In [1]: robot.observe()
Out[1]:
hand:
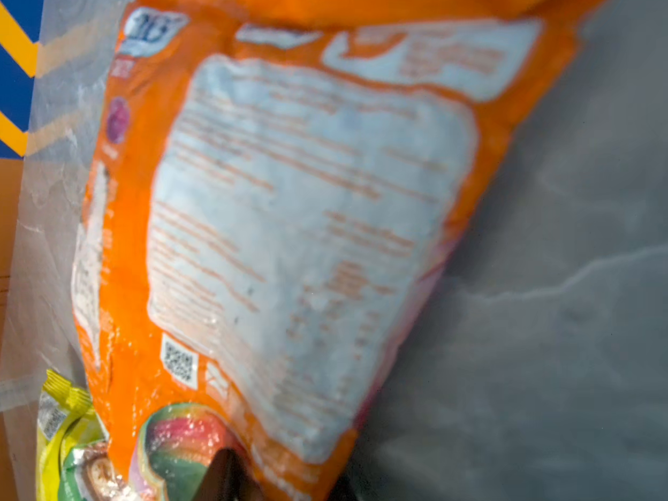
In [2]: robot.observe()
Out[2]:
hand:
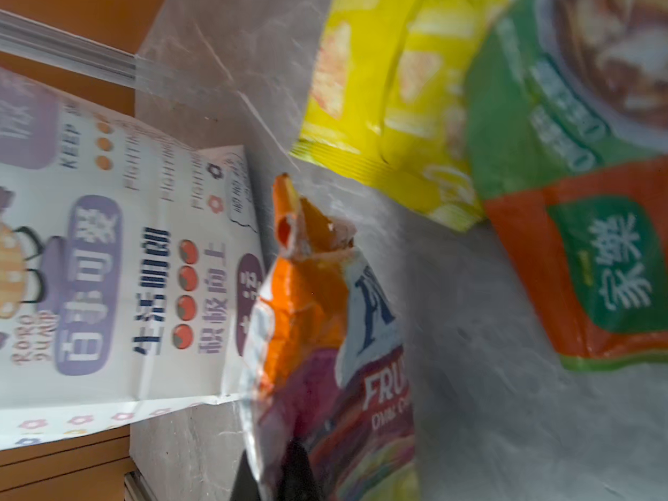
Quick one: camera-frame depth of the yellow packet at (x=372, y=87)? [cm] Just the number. 17.8
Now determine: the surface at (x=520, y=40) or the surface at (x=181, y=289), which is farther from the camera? surface at (x=181, y=289)
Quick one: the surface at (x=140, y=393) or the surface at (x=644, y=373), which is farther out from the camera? surface at (x=140, y=393)
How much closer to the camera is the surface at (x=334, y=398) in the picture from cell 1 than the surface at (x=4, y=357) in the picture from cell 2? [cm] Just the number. 8.6
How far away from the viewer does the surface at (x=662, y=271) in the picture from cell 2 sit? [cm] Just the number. 12.7
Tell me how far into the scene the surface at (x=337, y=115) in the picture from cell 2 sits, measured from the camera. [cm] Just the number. 19.9
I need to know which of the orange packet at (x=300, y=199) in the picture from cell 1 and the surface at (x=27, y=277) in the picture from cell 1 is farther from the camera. surface at (x=27, y=277) in the picture from cell 1
